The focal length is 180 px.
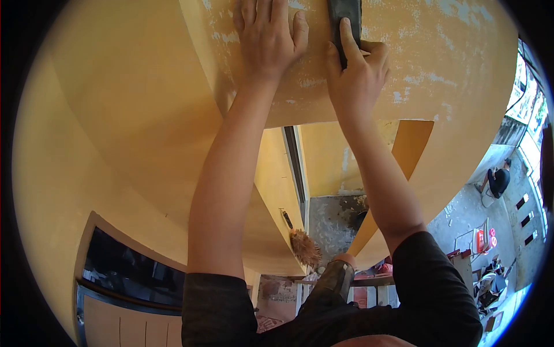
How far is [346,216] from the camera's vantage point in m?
2.44

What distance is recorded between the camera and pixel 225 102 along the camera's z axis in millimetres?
269

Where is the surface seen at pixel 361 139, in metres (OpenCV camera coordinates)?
(0.107, -0.040, 0.227)

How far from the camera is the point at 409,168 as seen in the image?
1.302ft

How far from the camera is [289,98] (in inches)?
11.46

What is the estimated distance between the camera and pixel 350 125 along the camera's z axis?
22.8 cm

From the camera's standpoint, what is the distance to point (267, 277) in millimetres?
2075

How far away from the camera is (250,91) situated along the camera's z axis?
21.7cm

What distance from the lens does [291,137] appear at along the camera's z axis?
4.976 feet

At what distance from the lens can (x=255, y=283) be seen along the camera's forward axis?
74.05 inches
